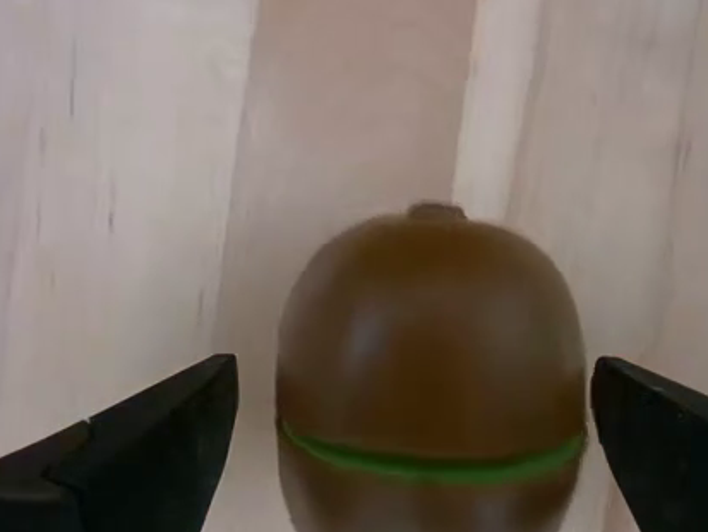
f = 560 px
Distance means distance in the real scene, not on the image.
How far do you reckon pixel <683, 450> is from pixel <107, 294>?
109 millimetres

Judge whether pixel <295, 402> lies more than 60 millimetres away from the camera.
Yes

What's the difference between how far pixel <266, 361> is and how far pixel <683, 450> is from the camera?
39 millimetres

